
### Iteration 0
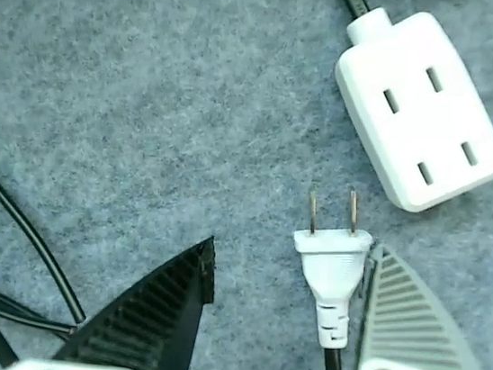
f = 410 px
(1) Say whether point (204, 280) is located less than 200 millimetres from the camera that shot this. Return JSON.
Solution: {"result": true}
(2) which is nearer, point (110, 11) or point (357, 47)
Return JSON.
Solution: {"result": "point (357, 47)"}
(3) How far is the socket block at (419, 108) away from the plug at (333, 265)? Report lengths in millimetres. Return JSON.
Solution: {"result_mm": 52}

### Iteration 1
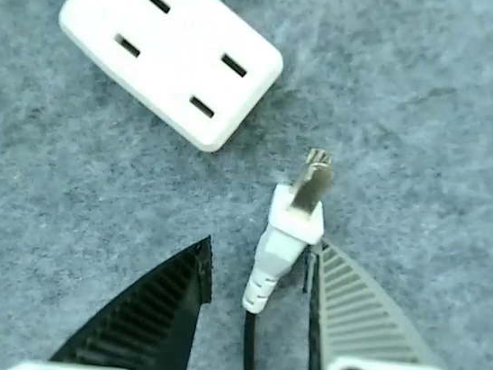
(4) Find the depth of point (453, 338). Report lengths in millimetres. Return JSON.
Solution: {"result_mm": 138}
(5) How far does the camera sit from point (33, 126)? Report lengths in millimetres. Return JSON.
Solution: {"result_mm": 119}
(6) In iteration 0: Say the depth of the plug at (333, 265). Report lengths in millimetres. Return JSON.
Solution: {"result_mm": 129}
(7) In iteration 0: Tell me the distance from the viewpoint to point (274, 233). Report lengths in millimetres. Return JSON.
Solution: {"result_mm": 141}

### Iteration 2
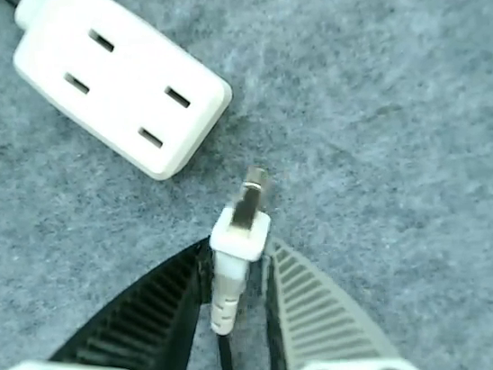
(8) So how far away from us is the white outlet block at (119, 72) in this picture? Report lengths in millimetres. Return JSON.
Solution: {"result_mm": 97}
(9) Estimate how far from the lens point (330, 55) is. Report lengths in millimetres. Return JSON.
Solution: {"result_mm": 117}
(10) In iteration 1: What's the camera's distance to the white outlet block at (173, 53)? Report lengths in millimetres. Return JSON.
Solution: {"result_mm": 94}
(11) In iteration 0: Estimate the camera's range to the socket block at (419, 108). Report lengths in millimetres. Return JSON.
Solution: {"result_mm": 112}
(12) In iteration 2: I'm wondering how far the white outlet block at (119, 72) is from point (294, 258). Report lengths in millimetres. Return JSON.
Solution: {"result_mm": 67}
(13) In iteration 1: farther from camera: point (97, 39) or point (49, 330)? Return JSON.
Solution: {"result": "point (49, 330)"}
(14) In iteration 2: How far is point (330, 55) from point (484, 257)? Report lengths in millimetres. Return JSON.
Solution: {"result_mm": 79}
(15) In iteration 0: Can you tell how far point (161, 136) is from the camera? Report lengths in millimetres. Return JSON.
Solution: {"result_mm": 140}
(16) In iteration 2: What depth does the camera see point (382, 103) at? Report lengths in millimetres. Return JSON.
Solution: {"result_mm": 120}
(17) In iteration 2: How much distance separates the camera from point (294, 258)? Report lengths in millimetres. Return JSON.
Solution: {"result_mm": 115}
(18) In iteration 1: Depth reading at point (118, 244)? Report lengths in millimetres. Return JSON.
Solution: {"result_mm": 129}
